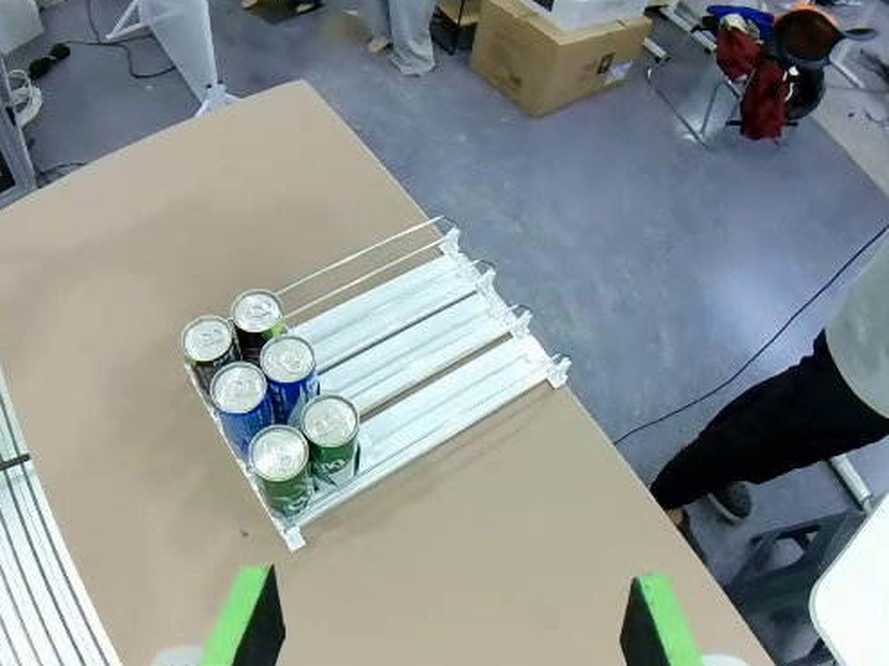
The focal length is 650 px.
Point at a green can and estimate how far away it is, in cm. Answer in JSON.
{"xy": [277, 453], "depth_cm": 54.5}
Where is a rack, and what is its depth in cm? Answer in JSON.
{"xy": [426, 349], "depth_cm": 76.5}
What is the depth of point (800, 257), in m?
2.205
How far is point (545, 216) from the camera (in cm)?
206.5
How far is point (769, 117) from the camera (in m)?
2.156
